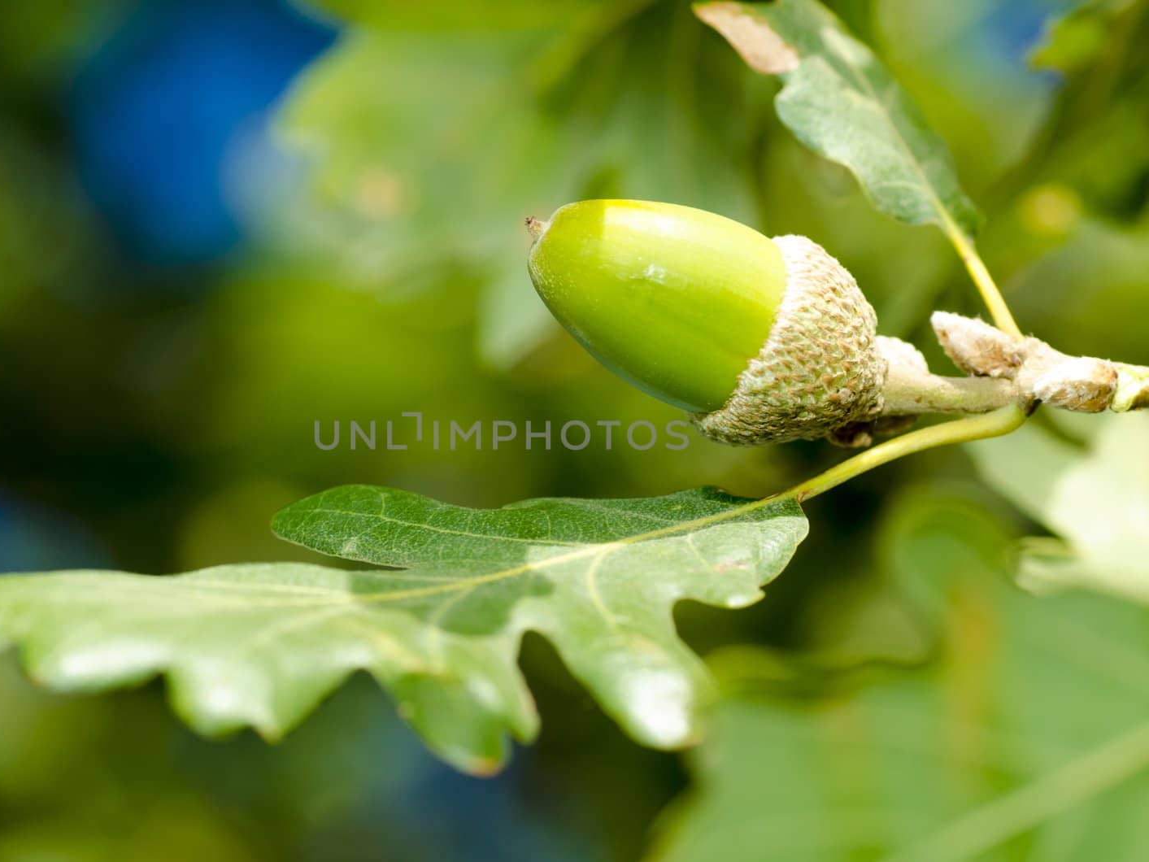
How far should the jaws open to grab the acorn at (716, 318)? Reply in plain English.
Answer:
A grasp on the acorn at (716, 318) requires a jaw opening of about 0.013m.
Before I go further, how long is the acorn at (716, 318)? Reply in plain English.
Answer:
Physically, the acorn at (716, 318) is about 0.028m in length.
What would a ruler say the leaf stem at (910, 446) is, lengthwise? Reply in plain English.
Answer:
Taking its longest dimension, the leaf stem at (910, 446) measures about 0.019m.
Tell me the distance from the viewpoint to the acorn at (716, 318). Reply in plain English.
Answer:
The camera's distance to the acorn at (716, 318) comes out to 0.109m.
